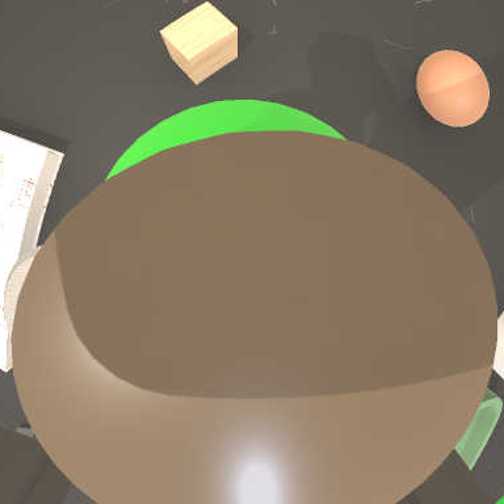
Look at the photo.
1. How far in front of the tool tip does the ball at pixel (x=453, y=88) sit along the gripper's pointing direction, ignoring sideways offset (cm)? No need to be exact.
1 cm
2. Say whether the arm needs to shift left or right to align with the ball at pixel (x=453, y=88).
Right
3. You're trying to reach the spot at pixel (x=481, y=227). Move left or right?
Right
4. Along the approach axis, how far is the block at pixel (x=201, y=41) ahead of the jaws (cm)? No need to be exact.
2 cm
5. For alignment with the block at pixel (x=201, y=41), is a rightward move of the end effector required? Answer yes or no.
No
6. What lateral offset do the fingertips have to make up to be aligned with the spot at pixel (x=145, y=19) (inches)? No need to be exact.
Left 2 in
